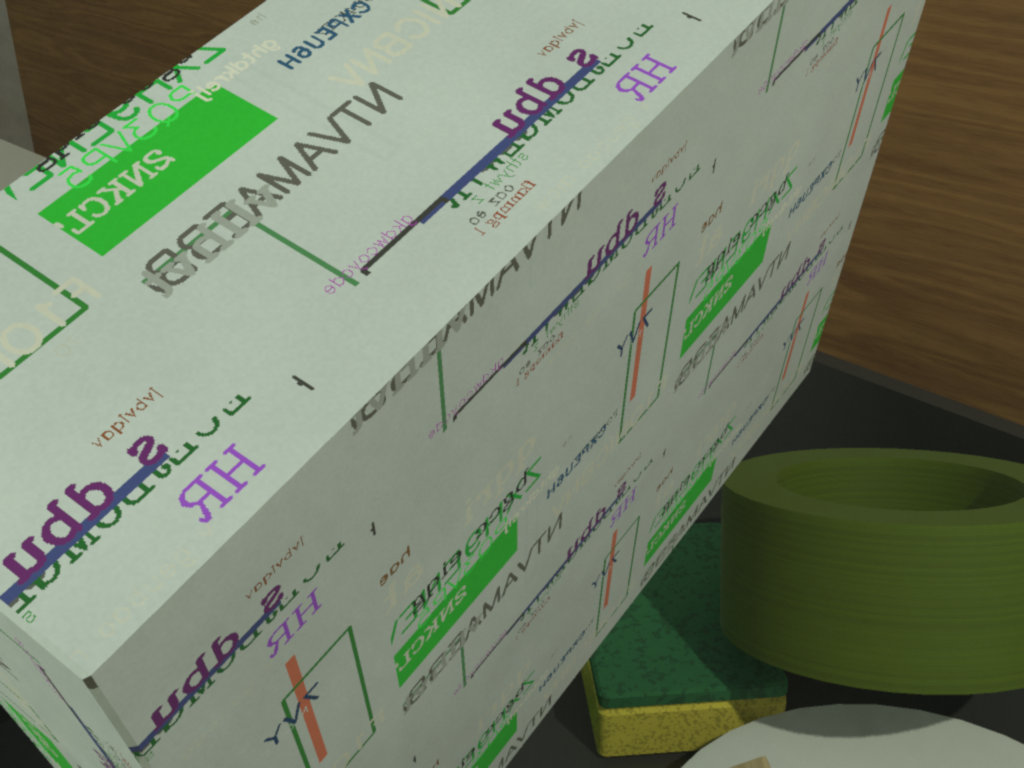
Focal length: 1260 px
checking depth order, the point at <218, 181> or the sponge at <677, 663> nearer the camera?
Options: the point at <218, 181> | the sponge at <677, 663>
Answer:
the point at <218, 181>
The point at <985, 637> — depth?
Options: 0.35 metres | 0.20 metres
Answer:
0.35 metres
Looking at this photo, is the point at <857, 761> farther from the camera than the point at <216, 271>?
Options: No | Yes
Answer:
Yes
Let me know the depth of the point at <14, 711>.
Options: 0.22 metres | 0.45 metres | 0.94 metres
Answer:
0.22 metres
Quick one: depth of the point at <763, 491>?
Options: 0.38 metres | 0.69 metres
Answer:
0.38 metres
